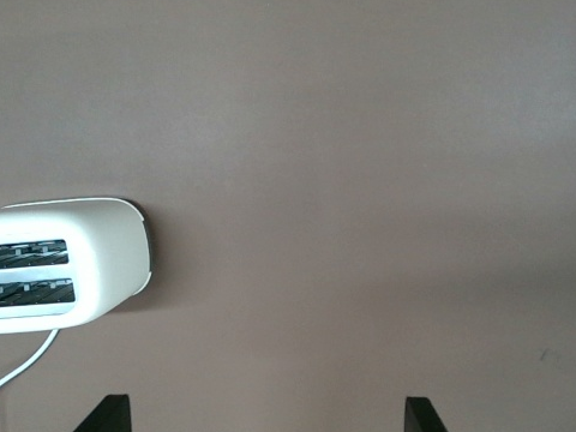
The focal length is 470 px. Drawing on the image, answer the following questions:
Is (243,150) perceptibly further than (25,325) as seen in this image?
Yes

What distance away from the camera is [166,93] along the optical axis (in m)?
0.62

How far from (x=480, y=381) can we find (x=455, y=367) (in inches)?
1.65

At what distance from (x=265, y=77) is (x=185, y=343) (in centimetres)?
37.9

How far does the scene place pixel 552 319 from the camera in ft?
2.04

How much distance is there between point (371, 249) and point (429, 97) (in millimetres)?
208

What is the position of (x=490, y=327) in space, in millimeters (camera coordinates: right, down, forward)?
(280, 154, 628)

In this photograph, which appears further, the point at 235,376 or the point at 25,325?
the point at 235,376

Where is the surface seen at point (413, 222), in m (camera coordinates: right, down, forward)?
(0.167, 0.009, 0.619)

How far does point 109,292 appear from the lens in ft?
1.66

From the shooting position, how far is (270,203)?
625 mm

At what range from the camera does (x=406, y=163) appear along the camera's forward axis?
612 millimetres

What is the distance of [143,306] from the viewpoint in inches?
25.50

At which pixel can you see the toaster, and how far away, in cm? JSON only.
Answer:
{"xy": [30, 265], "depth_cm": 49.4}

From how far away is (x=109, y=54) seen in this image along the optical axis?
0.62m

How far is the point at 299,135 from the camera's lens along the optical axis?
0.61 metres

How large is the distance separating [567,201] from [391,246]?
0.779 feet
